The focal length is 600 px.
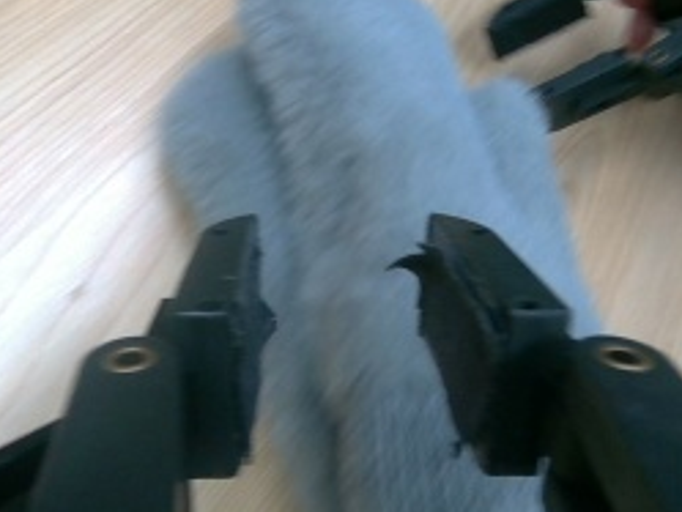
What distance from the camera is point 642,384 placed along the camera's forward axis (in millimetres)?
72

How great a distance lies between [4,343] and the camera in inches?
6.50

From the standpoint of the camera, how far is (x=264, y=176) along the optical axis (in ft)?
0.643

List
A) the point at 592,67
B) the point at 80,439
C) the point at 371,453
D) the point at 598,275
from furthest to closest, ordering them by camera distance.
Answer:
the point at 598,275
the point at 592,67
the point at 371,453
the point at 80,439

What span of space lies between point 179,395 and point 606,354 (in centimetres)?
5.4

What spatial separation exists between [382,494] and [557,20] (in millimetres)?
206

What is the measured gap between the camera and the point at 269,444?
175 mm

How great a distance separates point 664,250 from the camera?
10.35 inches

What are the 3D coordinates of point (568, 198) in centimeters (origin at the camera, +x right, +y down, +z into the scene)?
(9.6, -2.4, 26.0)

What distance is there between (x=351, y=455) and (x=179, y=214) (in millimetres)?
103

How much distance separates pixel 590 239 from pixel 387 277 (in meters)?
0.130

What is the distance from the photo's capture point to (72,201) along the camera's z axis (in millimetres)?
191

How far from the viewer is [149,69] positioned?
225 mm

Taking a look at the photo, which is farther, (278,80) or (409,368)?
(278,80)

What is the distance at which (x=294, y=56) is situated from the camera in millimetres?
195

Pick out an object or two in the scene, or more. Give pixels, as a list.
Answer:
- top mitten (368, 124)

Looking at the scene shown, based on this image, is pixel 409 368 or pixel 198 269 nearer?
pixel 198 269

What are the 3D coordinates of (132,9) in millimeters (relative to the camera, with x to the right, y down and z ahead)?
(-84, -99, 237)
